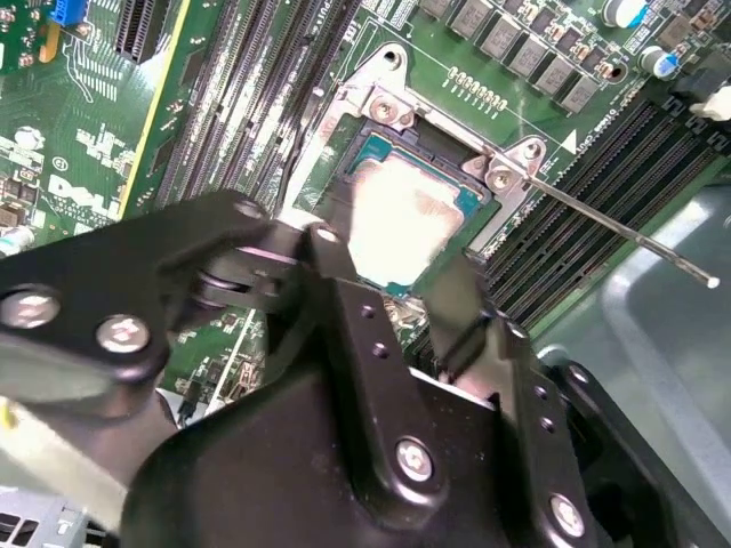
Q: please estimate depth for point (677, 142)
In inches, please. Roughly is fine.
A: Around 6 inches.
Q: quick check: point (24, 167) or point (248, 528) closer to cam?
A: That's point (248, 528).
Q: How far off is point (697, 446) from whoever took this picture (inches)? Roughly is fine.
A: It's about 5 inches away.
Q: I need to know: is point (604, 168) nearer the camera than point (208, 362) is? Reply YES or NO.
A: YES
Q: Straight-line distance, point (697, 446) to point (208, 362) (inches)? Roughly is fine.
A: Just about 8 inches.
Q: Report the point-to-point distance between point (677, 142) and point (248, 528). In inches, please. Roughly is fine.
A: 7 inches or so.
